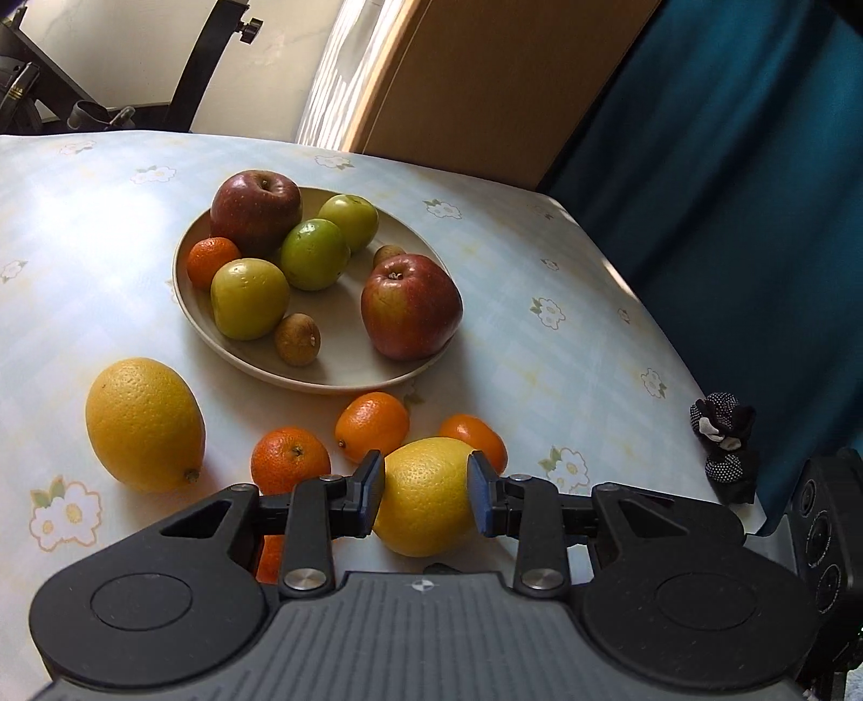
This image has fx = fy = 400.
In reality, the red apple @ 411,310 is 0.06 m wide.
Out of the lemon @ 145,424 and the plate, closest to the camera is the lemon.
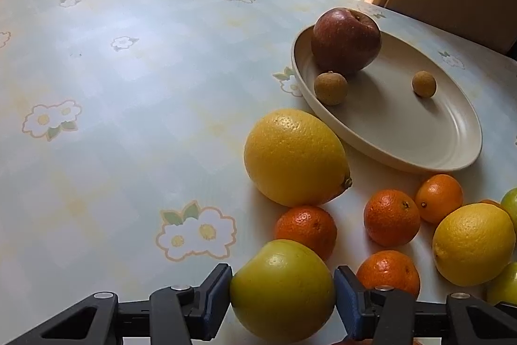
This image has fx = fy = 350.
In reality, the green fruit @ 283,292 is 0.04 m wide.
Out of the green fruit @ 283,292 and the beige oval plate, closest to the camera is the green fruit.
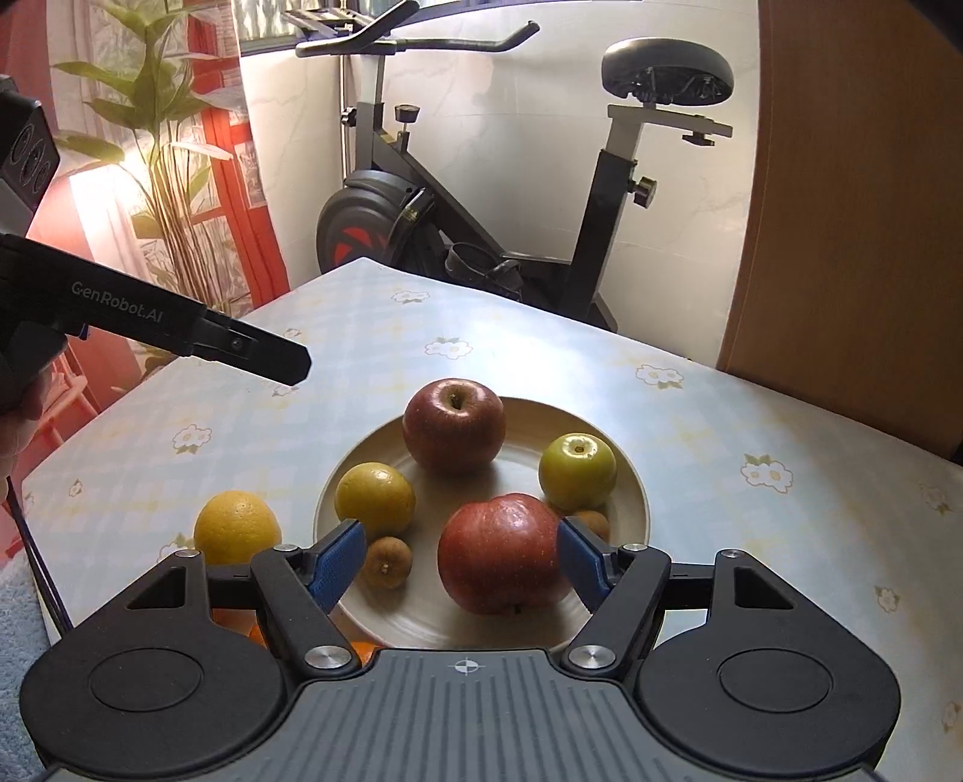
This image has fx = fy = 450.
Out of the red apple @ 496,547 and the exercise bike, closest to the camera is the red apple.
